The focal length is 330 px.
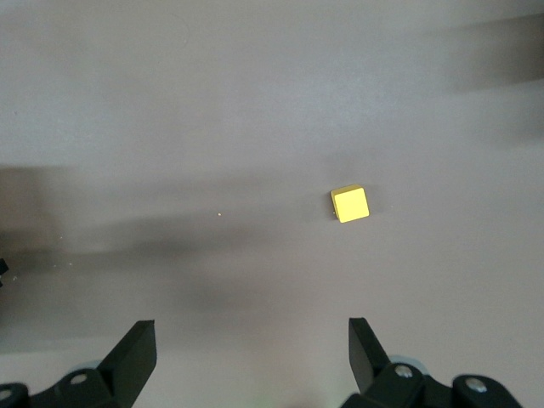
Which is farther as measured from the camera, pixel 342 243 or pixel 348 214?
pixel 342 243

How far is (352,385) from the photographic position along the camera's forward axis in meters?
0.663

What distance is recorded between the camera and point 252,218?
60.3 centimetres

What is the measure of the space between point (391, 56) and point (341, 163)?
0.627 ft

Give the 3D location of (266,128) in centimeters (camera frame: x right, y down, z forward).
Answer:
(-1.3, -13.2, 56.9)

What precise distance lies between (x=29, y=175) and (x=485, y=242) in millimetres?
848

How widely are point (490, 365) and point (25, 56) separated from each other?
1.030 meters

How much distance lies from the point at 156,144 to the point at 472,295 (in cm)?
64.3

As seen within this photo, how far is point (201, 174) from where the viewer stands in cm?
59.1

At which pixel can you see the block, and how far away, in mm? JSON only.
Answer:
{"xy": [350, 204], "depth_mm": 544}

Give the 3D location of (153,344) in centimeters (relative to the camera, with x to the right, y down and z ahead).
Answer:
(-5.9, 6.8, 16.0)

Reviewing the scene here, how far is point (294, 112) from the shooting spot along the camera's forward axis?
1.843ft

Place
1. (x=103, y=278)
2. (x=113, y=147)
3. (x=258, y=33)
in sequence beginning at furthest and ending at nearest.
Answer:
(x=103, y=278) → (x=113, y=147) → (x=258, y=33)

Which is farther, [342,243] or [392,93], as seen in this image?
[342,243]

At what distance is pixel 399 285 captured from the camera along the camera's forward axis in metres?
0.615

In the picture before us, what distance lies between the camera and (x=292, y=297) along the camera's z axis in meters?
0.630

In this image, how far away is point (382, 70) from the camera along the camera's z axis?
54.1 cm

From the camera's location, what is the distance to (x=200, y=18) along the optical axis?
0.538 meters
